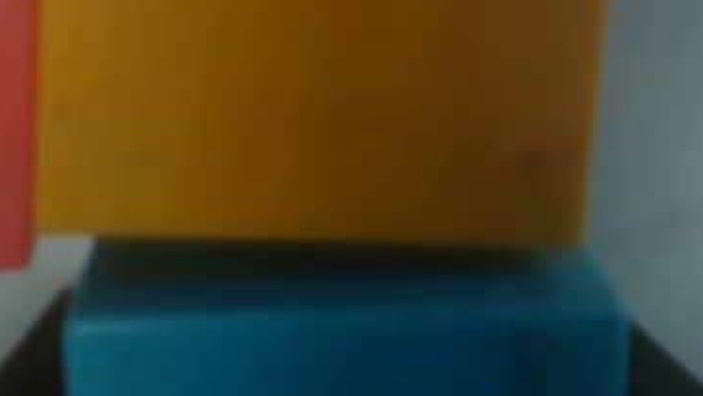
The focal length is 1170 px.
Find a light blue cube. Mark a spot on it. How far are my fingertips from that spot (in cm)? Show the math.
Where the fingertips would meet: at (297, 337), depth ≈ 12.0 cm
Light blue cube: at (344, 389), depth ≈ 9.1 cm
Forward = object depth - fingertip depth = 9.1 - 12.0 = -2.9 cm
Right of the fingertips ≈ 0.3 cm
Down from the fingertips ≈ -0.3 cm
Distance = sqrt(forward^2 + right^2 + down^2) = sqrt((-2.9)^2 + 0.3^2 + (-0.3)^2) = 2.9 cm
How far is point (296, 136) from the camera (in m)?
0.083
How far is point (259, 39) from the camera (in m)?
0.082
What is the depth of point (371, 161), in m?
0.084
